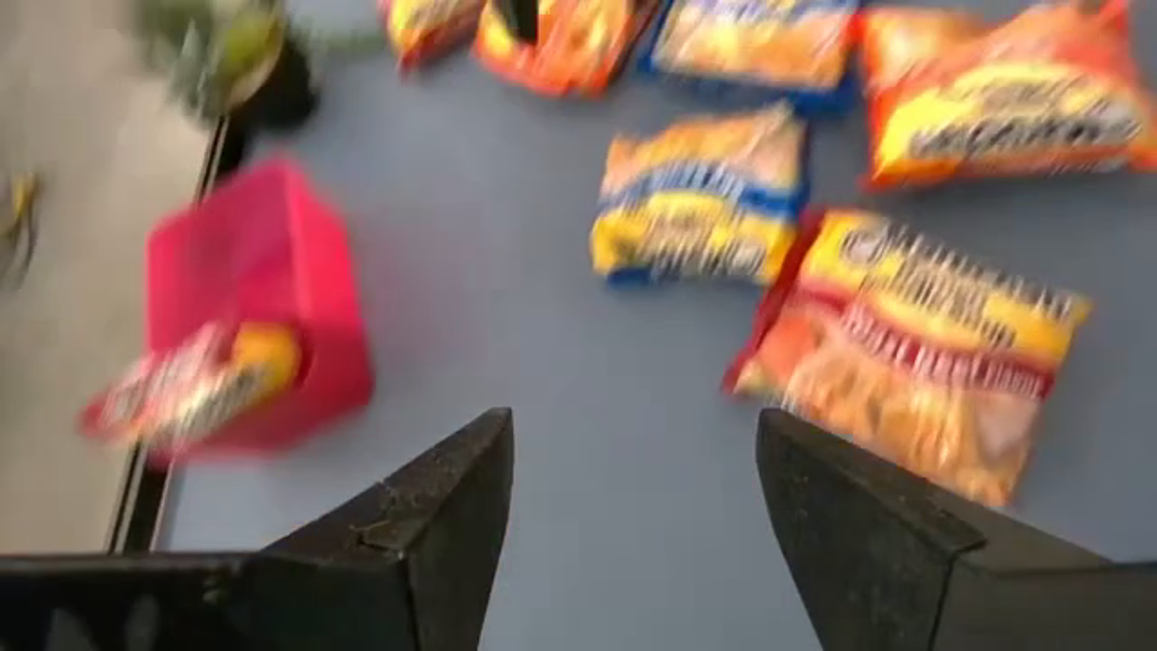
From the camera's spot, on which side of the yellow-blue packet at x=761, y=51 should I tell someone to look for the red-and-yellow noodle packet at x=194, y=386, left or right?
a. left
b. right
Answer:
a
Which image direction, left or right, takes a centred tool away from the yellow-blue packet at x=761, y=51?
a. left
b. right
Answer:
a
